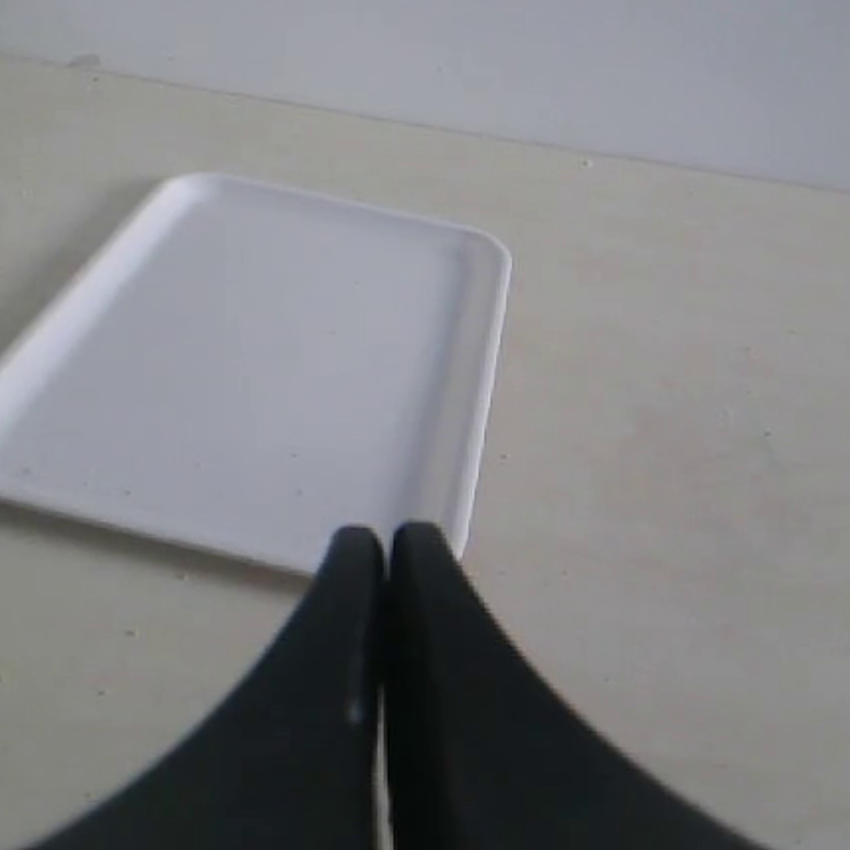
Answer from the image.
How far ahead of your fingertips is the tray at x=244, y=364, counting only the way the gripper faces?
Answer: About 29 cm, forward only.
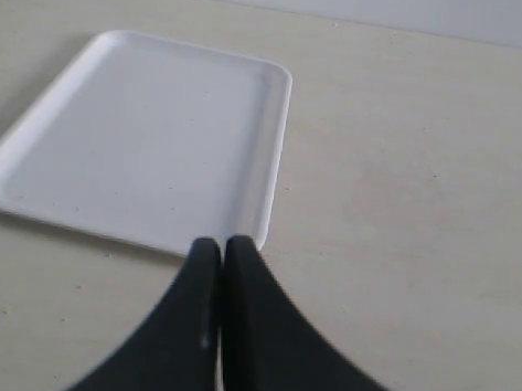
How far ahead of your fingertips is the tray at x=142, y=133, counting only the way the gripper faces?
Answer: About 30 cm, forward only.
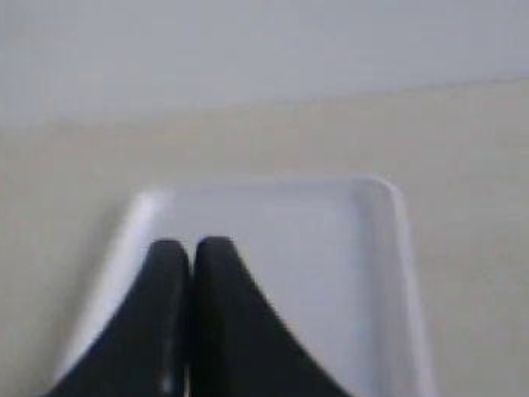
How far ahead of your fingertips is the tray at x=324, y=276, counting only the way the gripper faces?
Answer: About 30 cm, forward only.
